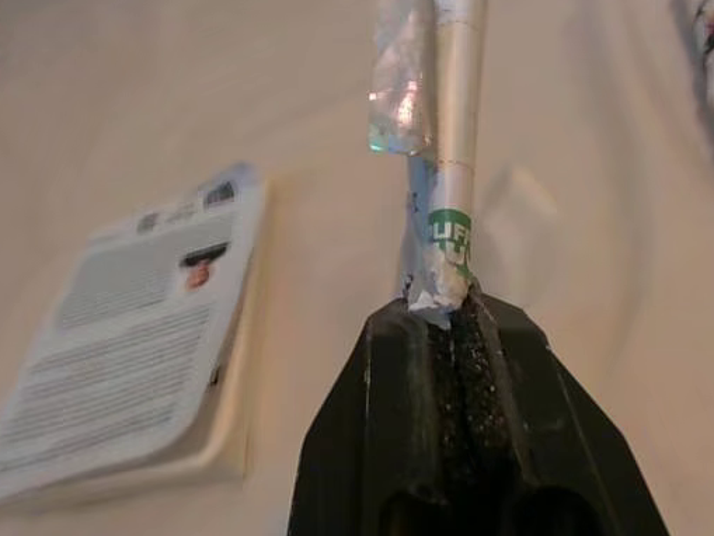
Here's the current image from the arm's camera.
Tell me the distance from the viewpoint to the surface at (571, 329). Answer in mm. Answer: 233
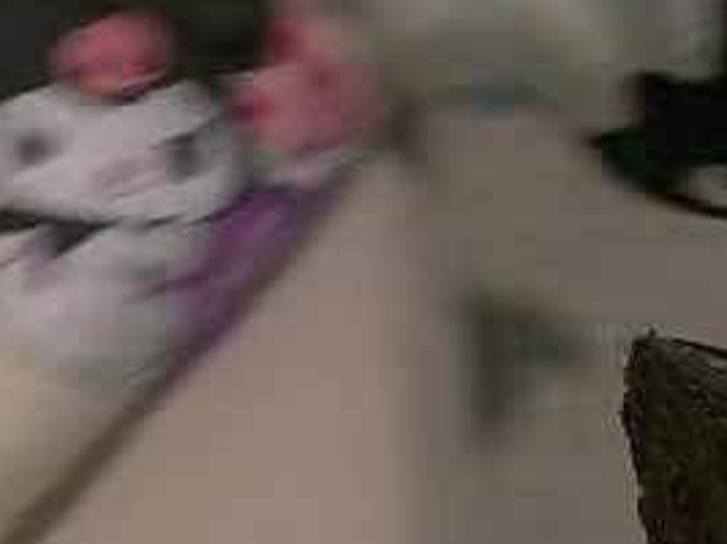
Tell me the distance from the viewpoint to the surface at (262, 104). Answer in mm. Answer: 488
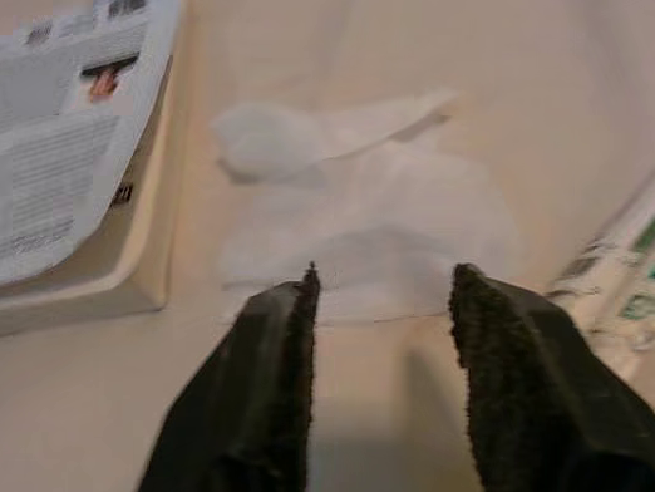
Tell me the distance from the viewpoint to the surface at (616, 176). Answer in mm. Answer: 169
